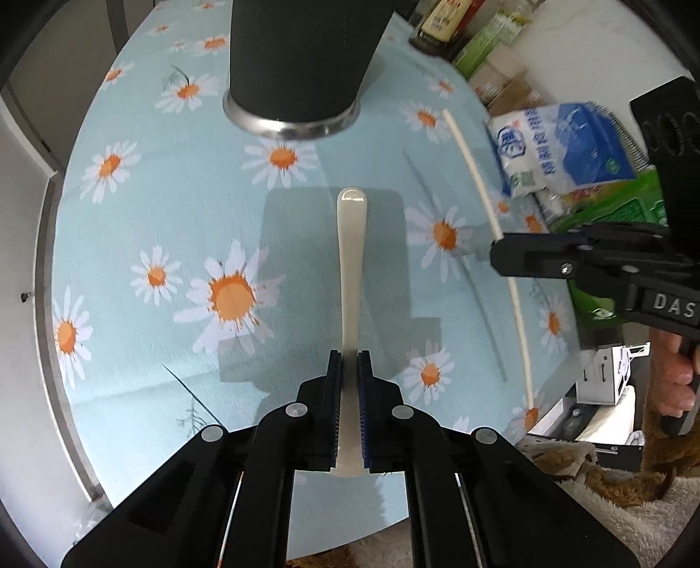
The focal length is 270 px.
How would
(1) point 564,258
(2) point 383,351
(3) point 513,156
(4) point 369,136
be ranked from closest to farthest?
(1) point 564,258 → (2) point 383,351 → (4) point 369,136 → (3) point 513,156

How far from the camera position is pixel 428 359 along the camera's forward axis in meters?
0.173

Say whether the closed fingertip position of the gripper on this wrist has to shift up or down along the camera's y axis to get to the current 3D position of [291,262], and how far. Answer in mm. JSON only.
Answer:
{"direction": "up", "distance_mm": 53}

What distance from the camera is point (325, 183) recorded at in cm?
17.7

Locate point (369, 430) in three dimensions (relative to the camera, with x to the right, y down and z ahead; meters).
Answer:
(0.005, 0.042, 0.074)

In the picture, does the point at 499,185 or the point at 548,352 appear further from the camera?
the point at 499,185

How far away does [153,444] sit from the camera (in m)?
0.112

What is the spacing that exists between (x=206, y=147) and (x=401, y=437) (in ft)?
0.697

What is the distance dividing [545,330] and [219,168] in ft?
1.031

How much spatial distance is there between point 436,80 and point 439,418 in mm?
371

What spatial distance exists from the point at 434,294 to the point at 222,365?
0.475 feet

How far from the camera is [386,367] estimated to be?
164 mm

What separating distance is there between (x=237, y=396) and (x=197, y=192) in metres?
0.132

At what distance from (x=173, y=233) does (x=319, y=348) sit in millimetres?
118

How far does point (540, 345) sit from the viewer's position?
8.25 inches

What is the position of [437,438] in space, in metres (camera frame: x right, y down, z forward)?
(0.024, 0.042, 0.067)

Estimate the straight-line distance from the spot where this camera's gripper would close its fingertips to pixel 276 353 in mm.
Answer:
46

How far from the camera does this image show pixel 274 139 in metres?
0.174

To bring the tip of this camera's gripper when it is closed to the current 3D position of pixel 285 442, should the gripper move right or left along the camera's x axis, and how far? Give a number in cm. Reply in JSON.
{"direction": "left", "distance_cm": 1.8}

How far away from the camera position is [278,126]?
168 millimetres

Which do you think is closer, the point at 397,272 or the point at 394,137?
the point at 397,272

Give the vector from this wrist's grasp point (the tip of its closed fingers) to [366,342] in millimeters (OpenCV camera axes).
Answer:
(9, -4, 33)

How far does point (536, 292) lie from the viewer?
220 millimetres

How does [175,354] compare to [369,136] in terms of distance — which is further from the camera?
[369,136]

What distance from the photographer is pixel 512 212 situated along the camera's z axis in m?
0.232

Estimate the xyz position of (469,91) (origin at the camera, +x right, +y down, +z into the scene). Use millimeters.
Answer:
(159, -270, 264)

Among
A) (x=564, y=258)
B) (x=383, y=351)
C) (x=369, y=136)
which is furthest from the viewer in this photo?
(x=369, y=136)
